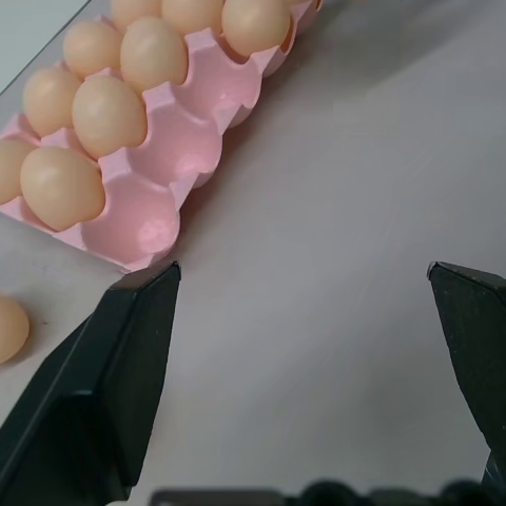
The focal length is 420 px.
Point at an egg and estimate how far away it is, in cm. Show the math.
Position in the image: (62, 190)
Edges: (47, 147), (76, 223)
Size in the image = √((76 - 47)² + (223 - 147)²) = 81 px
Physical size ≈ 4.0 cm
Distance = focal length × physical size / size in the image = 420 × 4.0 / 81 = 20.7 cm
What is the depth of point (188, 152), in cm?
22.9
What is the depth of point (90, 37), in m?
0.238
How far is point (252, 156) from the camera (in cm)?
23.8
